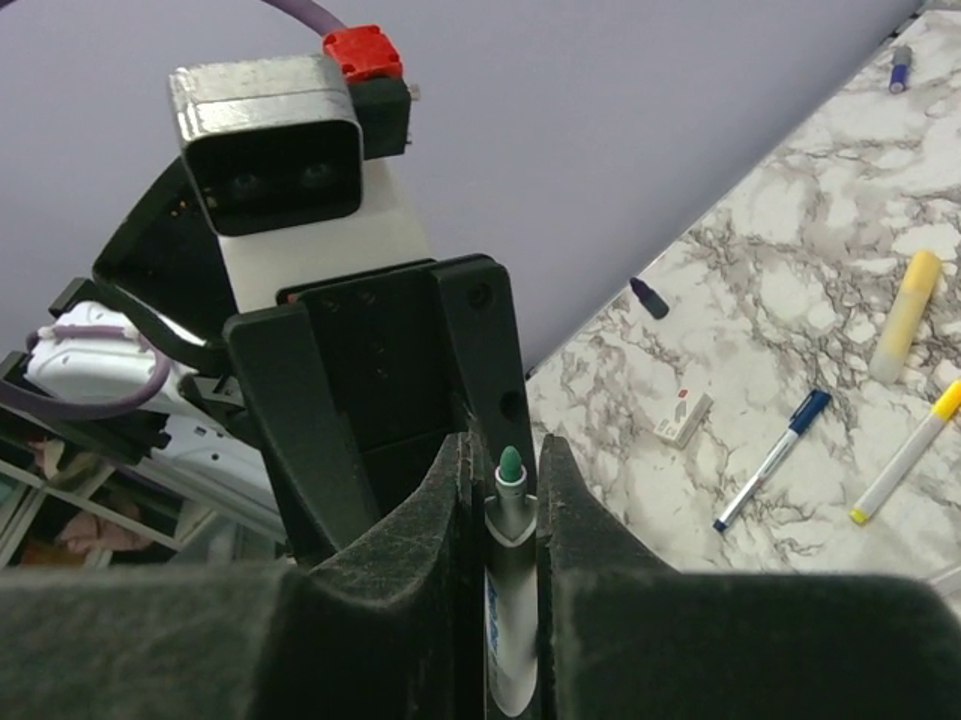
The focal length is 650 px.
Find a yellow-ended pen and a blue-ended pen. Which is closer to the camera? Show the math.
Yellow-ended pen: at (946, 405), depth ≈ 44.9 cm
Blue-ended pen: at (817, 398), depth ≈ 52.2 cm
Comparison: 44.9 < 52.2
Answer: yellow-ended pen
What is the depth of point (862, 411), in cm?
49.8
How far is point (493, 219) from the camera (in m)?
0.768
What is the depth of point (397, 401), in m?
0.189
